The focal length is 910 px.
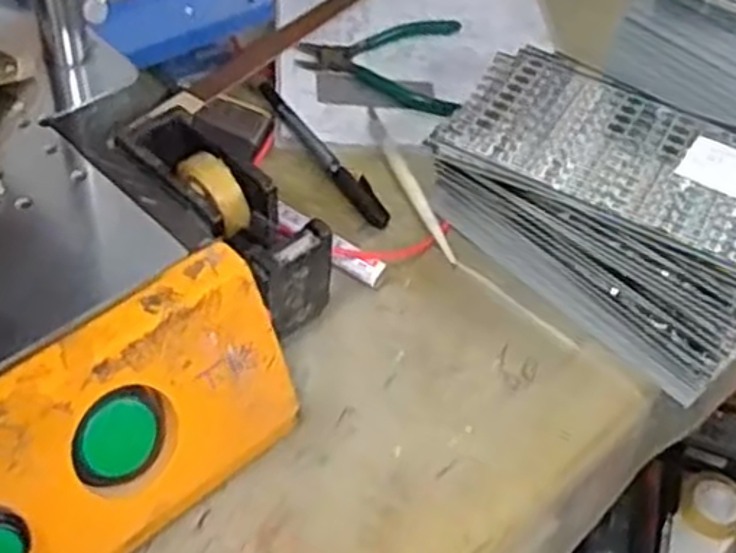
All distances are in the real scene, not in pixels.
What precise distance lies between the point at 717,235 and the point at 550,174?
0.092 meters

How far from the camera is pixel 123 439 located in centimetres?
39.2

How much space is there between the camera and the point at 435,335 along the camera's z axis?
1.667 ft

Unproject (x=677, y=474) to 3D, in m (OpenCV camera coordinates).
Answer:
(0.237, 0.151, 0.700)

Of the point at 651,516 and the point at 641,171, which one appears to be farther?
the point at 651,516

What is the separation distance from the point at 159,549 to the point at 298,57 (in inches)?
14.54

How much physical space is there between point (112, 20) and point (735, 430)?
1.787 ft

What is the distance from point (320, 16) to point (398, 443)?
14.11 inches

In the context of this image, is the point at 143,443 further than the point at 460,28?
No

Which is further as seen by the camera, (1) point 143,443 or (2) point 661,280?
(2) point 661,280

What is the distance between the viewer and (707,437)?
2.300ft

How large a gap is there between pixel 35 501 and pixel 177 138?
216 millimetres

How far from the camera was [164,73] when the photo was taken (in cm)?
60.9

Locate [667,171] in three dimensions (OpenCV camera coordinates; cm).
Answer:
(16.7, -5.8, 50.9)

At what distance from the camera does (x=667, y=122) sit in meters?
0.543

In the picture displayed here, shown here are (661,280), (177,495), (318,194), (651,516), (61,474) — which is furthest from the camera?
(651,516)

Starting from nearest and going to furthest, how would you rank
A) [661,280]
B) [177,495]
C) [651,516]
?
[177,495]
[661,280]
[651,516]

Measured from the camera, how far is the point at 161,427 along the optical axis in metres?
0.403

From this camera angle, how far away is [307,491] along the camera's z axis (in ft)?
1.420

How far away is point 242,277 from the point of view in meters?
0.412

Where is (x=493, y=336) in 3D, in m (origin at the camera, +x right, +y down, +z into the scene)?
(0.071, 0.034, 0.511)

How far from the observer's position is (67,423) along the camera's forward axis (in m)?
0.365

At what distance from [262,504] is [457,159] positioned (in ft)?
0.699
